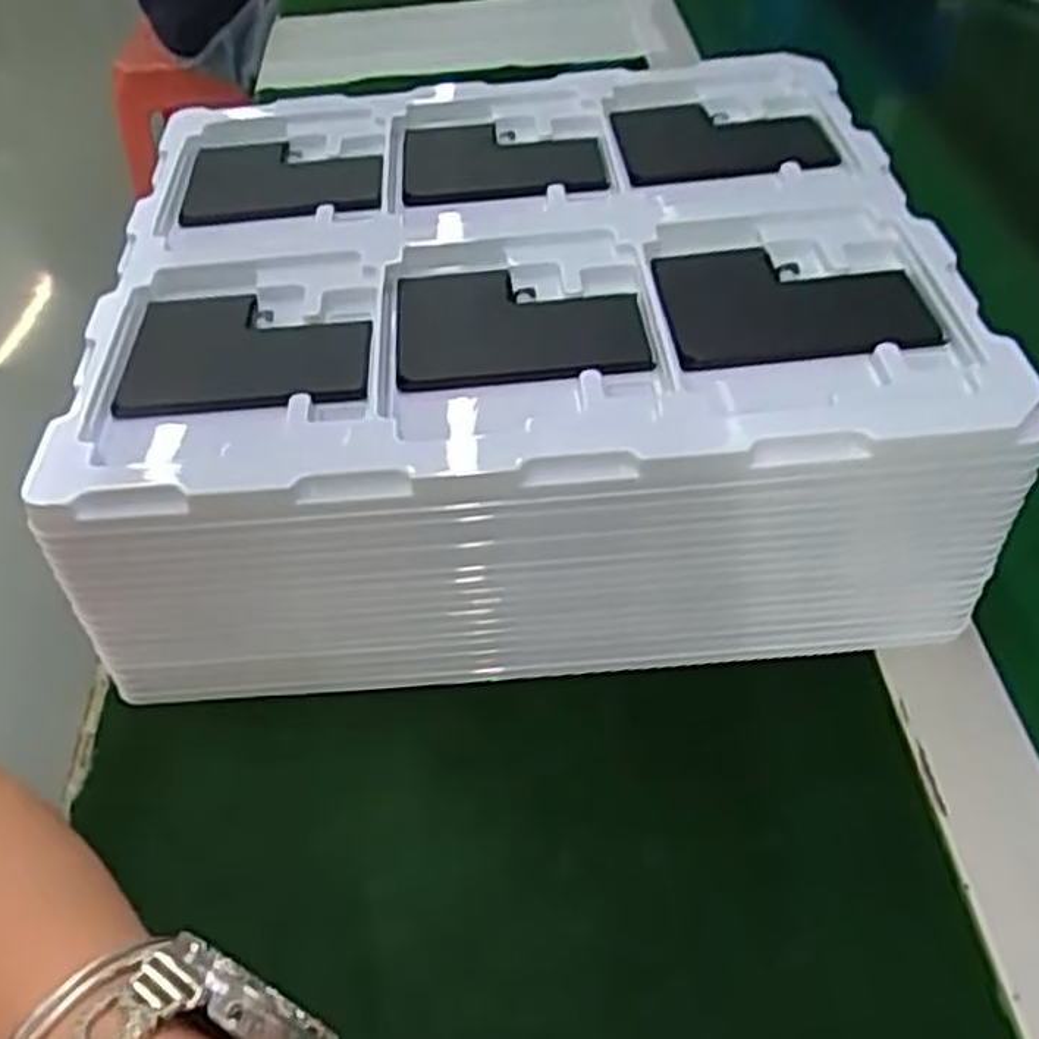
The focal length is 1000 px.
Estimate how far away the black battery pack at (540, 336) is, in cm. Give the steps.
Endpoints: (396, 335), (641, 317)
Actual span ≈ 9.1 cm
Span in the image = √((641 − 396)² + (335 − 317)²) = 246 px
Depth = focal length × actual span ÷ span in the image = 1000 × 9.1 ÷ 246 = 37.0 cm
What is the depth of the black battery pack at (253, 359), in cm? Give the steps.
Endpoints: (126, 363), (370, 346)
Actual span ≈ 9.1 cm
Span in the image = √((370 − 126)² + (363 − 346)²) = 245 px
Depth = focal length × actual span ÷ span in the image = 1000 × 9.1 ÷ 245 = 37.1 cm
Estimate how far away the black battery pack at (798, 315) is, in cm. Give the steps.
Endpoints: (666, 317), (918, 292)
Actual span ≈ 9.3 cm
Span in the image = √((918 − 666)² + (317 − 292)²) = 253 px
Depth = focal length × actual span ÷ span in the image = 1000 × 9.3 ÷ 253 = 36.8 cm
